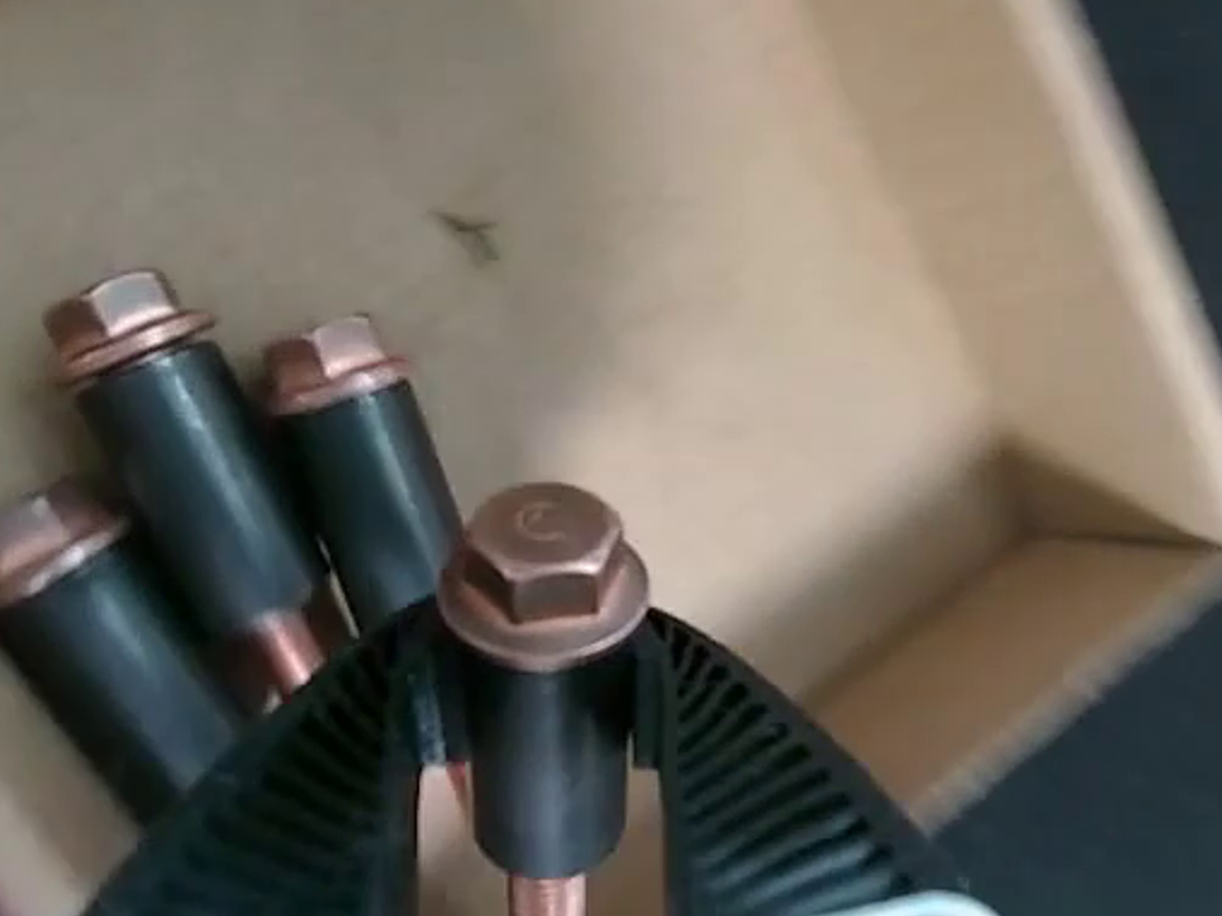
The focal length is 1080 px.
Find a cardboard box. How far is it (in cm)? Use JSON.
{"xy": [832, 295], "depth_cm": 18.9}
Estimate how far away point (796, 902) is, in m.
0.08
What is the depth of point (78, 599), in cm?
14.7
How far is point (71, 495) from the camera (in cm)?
15.2
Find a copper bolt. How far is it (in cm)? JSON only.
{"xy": [126, 319], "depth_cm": 14.4}
